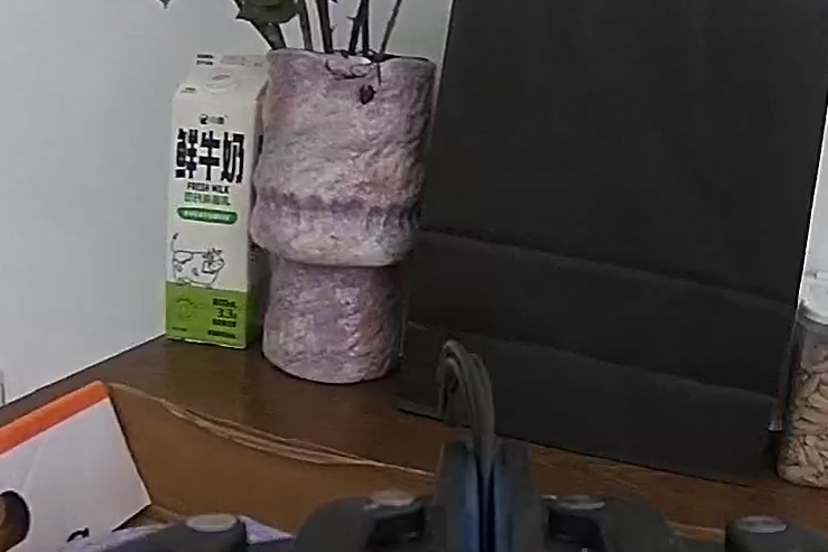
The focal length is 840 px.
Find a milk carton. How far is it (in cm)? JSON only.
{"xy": [214, 136], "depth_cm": 61.7}
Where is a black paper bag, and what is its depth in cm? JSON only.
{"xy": [625, 136], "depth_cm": 51.1}
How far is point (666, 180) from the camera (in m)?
0.51
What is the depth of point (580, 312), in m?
0.53
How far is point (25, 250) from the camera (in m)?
0.83
